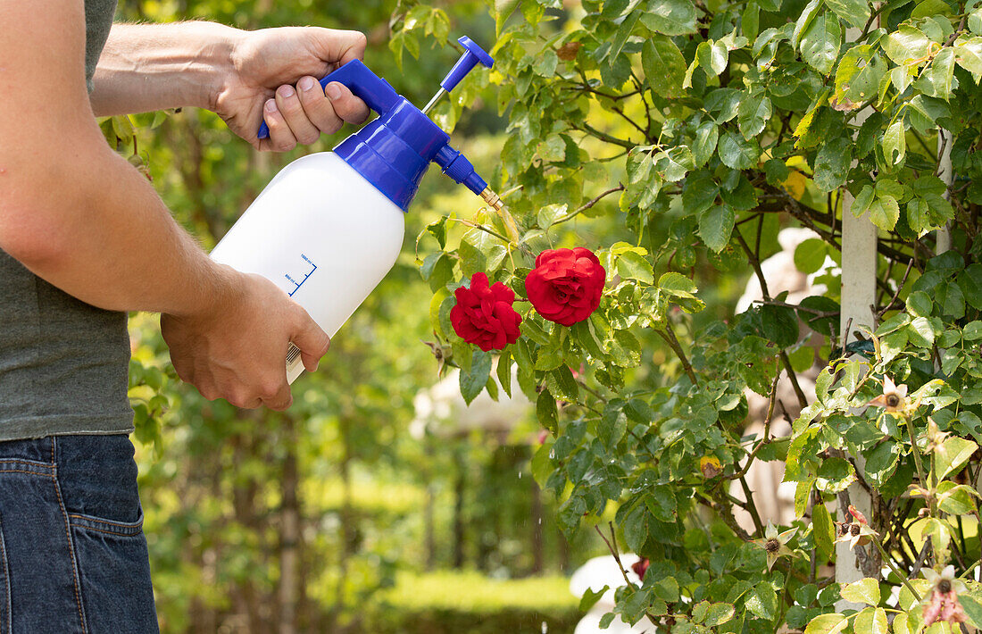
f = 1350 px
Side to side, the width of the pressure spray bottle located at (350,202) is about 15.0 centimetres.
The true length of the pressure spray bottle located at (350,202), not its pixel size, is 31.8 centimetres.
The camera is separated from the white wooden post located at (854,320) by 123.1 centimetres.
